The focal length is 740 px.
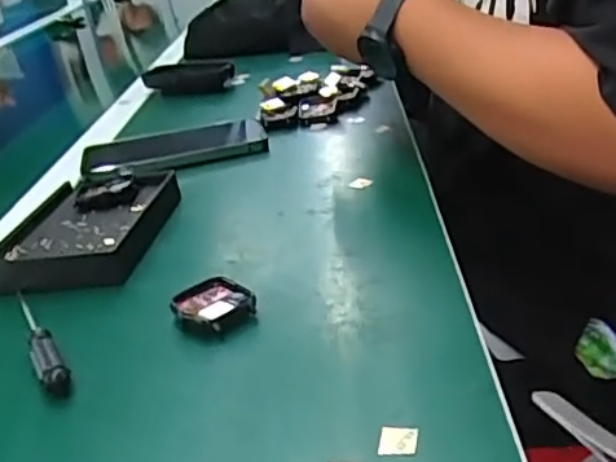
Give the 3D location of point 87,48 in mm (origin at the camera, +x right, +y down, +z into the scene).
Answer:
(-515, -429, 1762)

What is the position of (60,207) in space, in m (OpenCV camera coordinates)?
(-0.179, -0.018, 0.555)

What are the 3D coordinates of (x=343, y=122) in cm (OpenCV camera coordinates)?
(3.4, -10.4, 70.2)

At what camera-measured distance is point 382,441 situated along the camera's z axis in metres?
0.31

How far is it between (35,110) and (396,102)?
1253 mm

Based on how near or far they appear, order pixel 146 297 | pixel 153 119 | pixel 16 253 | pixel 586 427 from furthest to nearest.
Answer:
pixel 153 119 → pixel 16 253 → pixel 146 297 → pixel 586 427

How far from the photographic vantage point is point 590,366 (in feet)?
2.05

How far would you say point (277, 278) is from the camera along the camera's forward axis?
1.446 ft

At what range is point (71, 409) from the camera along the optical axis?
369 millimetres

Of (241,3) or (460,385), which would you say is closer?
(460,385)

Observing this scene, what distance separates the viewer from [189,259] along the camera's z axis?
1.602 ft

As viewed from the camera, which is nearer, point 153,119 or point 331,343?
point 331,343

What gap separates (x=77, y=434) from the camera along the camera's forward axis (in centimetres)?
35.3

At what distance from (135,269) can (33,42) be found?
50.11 inches

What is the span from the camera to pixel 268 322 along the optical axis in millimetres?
404

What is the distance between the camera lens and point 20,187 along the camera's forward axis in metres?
1.84

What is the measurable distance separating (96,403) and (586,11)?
1.171ft

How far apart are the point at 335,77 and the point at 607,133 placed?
1.224 ft

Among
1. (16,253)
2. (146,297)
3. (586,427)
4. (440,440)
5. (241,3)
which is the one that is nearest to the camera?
(586,427)

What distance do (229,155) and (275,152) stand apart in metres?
0.04

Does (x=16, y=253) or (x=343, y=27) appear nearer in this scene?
(x=16, y=253)

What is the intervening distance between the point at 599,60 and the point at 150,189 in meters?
0.33

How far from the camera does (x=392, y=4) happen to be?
53.2 centimetres
